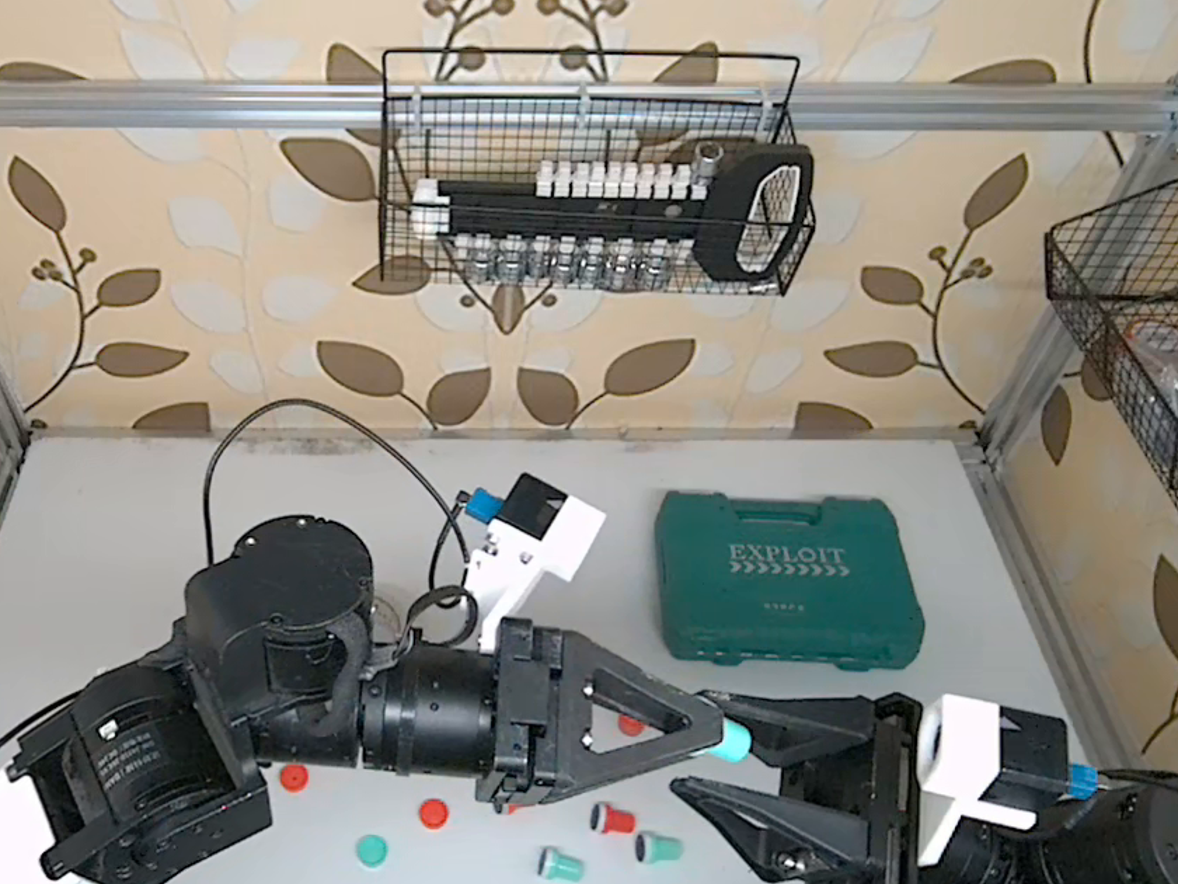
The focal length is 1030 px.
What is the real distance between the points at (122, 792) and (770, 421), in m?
1.019
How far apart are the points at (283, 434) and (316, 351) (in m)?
0.121
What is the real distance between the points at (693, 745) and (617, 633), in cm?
59.2
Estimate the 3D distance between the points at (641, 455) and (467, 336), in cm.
25.3
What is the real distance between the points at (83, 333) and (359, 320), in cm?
31.3
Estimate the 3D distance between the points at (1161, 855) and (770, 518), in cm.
72.0
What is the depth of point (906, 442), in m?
1.222
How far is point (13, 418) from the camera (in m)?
1.236
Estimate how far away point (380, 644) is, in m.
0.436
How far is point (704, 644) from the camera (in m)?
0.996
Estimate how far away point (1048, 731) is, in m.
0.391
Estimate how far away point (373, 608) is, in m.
0.390
